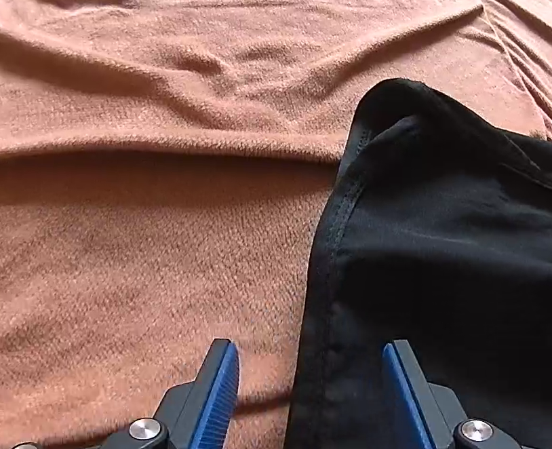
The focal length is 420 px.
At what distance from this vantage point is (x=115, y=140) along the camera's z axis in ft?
0.546

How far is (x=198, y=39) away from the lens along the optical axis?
0.715ft

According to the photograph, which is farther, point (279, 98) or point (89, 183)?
point (279, 98)

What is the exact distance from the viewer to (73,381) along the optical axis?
14.0 cm

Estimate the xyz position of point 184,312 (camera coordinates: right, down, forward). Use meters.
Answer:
(-0.036, 0.034, 0.156)

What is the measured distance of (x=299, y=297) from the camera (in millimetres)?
162

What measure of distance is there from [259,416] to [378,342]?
0.172 feet

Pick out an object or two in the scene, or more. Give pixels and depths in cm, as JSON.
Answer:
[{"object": "brown blanket", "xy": [167, 43], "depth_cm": 21.2}]

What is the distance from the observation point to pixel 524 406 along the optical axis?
0.459ft

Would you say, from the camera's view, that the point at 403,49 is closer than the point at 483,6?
Yes

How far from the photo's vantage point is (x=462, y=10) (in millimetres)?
250

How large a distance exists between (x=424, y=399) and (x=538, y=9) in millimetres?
367

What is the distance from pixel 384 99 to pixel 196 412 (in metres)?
0.150

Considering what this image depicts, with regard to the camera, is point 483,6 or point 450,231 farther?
point 483,6

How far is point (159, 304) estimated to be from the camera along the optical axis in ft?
0.514

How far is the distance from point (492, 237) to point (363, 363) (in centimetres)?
7.7

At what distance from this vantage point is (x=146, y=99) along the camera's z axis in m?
0.193

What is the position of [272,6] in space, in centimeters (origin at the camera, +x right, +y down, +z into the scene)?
(-0.4, -13.6, 23.5)
